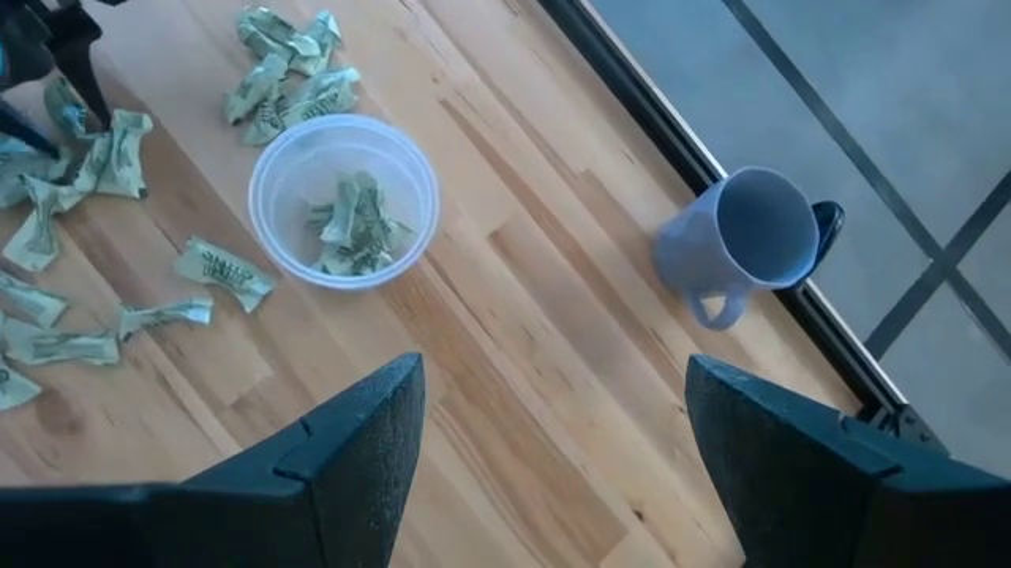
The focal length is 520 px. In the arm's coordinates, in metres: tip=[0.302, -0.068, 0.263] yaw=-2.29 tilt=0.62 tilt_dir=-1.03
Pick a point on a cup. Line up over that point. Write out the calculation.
Cup: at (746, 243)
Spot straight below the gripper: (446, 396)
Error right in the image ≈ 0.233 m
Error up in the image ≈ 0.121 m
Image right, in the arm's axes = (cos(yaw), sin(yaw)) = (cos(-2.29), sin(-2.29)) = (-0.659, -0.752)
Image up, in the arm's axes = (-sin(yaw), cos(yaw)) = (0.752, -0.659)
Move = error right · image right + error up · image up = 0.233 · (-0.659, -0.752) + 0.121 · (0.752, -0.659) = (-0.063, -0.255) m
New position = tip + move = (0.302, -0.068) + (-0.063, -0.255) = (0.239, -0.323) m
Length of the move = √((-0.063)² + (-0.255)²) = 0.263 m
Lined up to begin with (within 0.02 m)? 0.263 ≥ 0.02, so no
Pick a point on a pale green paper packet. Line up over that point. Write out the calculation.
Pale green paper packet: at (209, 265)
Spot straight below the gripper: (446, 396)
Error right in the image ≈ -0.164 m
Error up in the image ≈ 0.085 m
Image right, in the arm's axes = (cos(yaw), sin(yaw)) = (cos(-2.29), sin(-2.29)) = (-0.659, -0.752)
Image up, in the arm's axes = (-sin(yaw), cos(yaw)) = (0.752, -0.659)
Move = error right · image right + error up · image up = -0.164 · (-0.659, -0.752) + 0.085 · (0.752, -0.659) = (0.172, 0.067) m
New position = tip + move = (0.302, -0.068) + (0.172, 0.067) = (0.474, -0.001) m
Length of the move = √(0.172² + 0.067²) = 0.185 m
Lined up to begin with (within 0.02 m)? 0.185 ≥ 0.02, so no
